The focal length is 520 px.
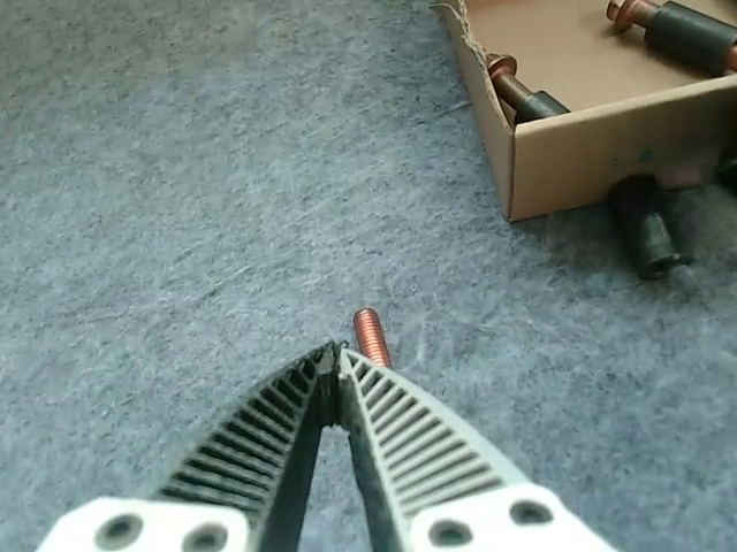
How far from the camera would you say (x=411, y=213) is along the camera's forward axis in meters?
0.223

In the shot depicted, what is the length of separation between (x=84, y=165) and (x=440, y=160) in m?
0.193

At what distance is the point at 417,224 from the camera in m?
0.220

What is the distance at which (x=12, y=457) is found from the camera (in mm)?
210

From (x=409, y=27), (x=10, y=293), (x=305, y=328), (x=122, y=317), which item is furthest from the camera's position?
(x=409, y=27)

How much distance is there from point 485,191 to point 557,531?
166 millimetres

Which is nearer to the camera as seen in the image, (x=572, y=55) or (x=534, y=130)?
(x=534, y=130)

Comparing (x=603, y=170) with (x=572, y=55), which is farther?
(x=572, y=55)

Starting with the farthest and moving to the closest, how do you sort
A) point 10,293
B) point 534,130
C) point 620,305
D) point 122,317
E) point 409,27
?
1. point 409,27
2. point 10,293
3. point 122,317
4. point 620,305
5. point 534,130

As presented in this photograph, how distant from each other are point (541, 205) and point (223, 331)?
137mm

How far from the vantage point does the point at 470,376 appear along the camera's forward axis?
0.184 metres

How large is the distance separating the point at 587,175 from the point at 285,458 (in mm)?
151

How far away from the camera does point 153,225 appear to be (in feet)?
0.826

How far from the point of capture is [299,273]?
22.1cm

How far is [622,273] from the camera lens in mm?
191

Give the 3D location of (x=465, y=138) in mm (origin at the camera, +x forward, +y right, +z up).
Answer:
(236, 44, 62)

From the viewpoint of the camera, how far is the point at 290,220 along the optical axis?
23.5cm

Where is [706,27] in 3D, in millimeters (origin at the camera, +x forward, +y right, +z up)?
(212, 139, 102)

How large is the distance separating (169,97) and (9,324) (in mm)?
145

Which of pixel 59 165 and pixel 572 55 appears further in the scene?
pixel 59 165

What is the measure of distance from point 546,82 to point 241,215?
15.4 cm

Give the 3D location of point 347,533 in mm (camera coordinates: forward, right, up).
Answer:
(170, -7, -84)

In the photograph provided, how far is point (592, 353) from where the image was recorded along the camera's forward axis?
0.180 meters
